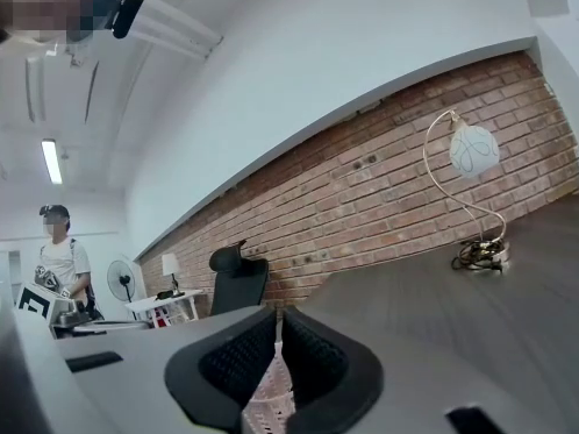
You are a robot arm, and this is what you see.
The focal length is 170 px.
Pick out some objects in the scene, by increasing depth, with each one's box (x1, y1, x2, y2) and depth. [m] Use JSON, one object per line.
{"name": "black office chair", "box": [209, 240, 269, 315], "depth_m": 0.988}
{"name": "small white table", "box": [126, 290, 203, 328], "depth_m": 1.156}
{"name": "white shade lamp", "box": [162, 254, 180, 296], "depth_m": 1.339}

